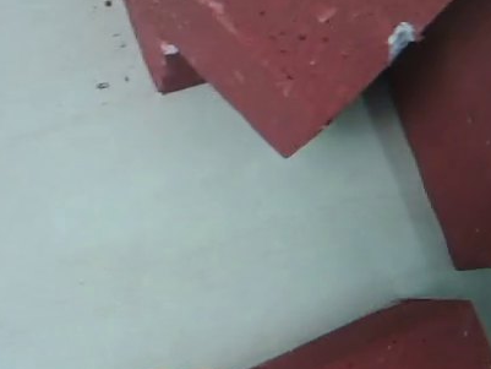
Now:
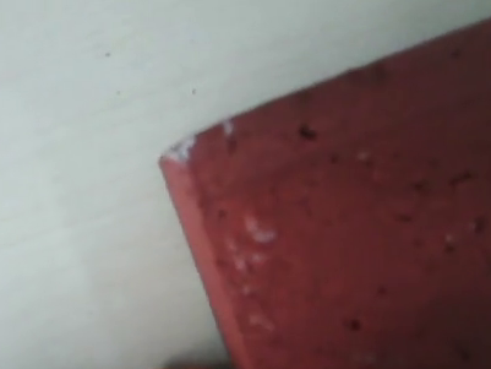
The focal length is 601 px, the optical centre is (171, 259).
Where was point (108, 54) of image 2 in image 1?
out of view
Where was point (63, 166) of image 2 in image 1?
out of view
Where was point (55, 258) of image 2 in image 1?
out of view
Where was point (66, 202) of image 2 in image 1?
out of view
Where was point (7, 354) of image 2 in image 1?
out of view
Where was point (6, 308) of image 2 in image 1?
out of view
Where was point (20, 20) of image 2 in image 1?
out of view
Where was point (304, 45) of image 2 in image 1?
out of view
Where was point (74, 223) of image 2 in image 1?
out of view
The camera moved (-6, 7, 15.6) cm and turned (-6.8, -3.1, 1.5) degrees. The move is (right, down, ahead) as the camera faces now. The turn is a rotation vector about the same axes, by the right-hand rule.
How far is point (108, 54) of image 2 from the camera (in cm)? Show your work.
Match in image 1: out of view, so can't triangulate
Depth ≈ 12.2 cm
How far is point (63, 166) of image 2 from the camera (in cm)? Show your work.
Match in image 1: out of view, so can't triangulate
Depth ≈ 12.4 cm
